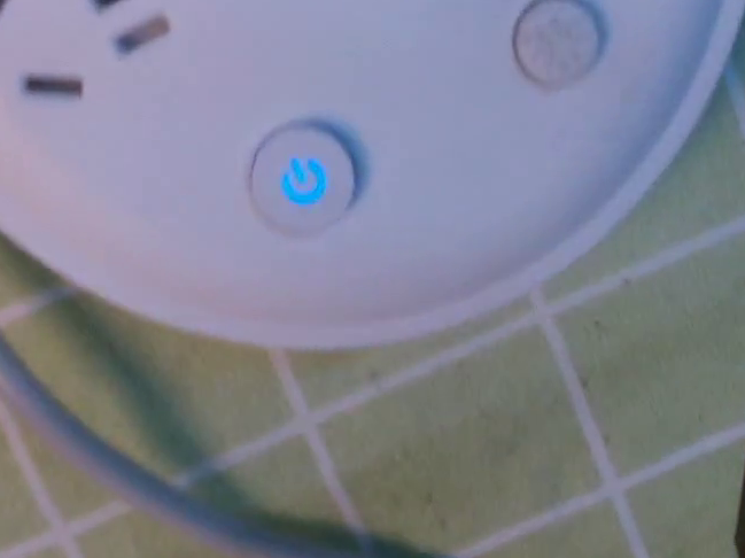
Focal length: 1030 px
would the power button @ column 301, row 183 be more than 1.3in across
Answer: no
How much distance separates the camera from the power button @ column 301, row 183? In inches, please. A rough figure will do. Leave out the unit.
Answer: 6
